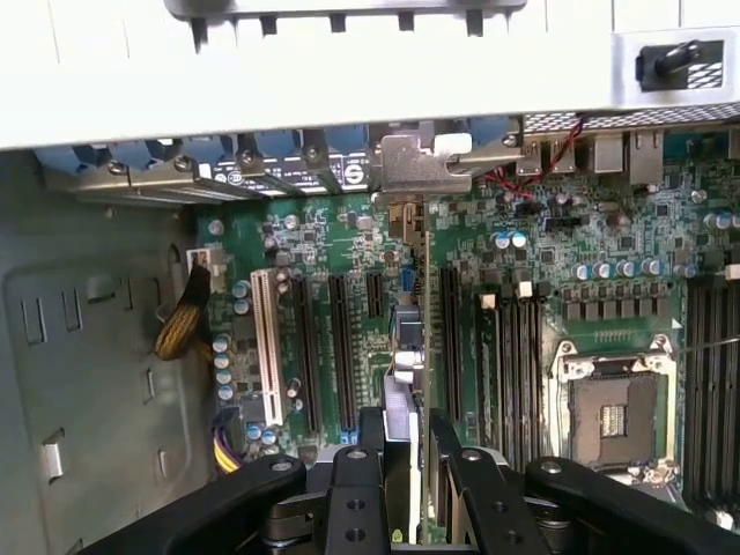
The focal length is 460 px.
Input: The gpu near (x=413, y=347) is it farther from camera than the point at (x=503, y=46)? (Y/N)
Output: Y.
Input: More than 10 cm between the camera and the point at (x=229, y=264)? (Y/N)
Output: Y.
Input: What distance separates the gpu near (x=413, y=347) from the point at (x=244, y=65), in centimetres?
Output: 9.5 cm.
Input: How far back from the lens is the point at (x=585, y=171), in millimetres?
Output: 231 mm.
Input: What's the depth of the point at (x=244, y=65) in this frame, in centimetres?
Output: 9.7 cm.
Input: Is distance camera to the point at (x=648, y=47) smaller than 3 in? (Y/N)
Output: N.
